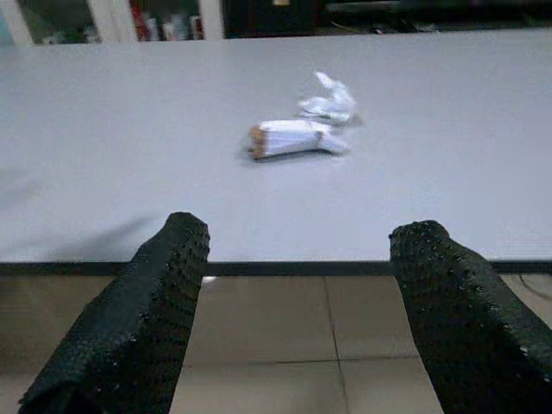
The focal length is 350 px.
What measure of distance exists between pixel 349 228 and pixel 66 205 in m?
0.23

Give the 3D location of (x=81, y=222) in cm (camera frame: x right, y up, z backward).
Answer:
(-15.1, -1.5, -26.6)

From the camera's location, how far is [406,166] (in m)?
0.33

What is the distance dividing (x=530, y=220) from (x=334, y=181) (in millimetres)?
151

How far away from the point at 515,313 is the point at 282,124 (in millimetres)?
289

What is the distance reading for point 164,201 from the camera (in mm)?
287

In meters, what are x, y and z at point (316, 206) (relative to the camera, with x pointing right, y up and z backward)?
(0.031, -0.002, -0.282)

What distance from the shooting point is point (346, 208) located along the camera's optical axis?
0.28m

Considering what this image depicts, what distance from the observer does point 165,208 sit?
280mm

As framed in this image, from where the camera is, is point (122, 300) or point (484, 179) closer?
point (122, 300)

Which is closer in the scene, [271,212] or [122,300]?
[122,300]

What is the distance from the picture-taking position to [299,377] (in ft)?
2.72

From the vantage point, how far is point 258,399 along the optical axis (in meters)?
0.80

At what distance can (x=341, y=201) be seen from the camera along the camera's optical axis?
0.29 meters

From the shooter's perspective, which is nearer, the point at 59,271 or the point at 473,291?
the point at 473,291

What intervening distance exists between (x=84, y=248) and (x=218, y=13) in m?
0.89

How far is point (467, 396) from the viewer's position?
6.7 cm

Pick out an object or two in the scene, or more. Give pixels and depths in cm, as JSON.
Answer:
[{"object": "wrapper", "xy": [294, 139], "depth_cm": 33.1}]
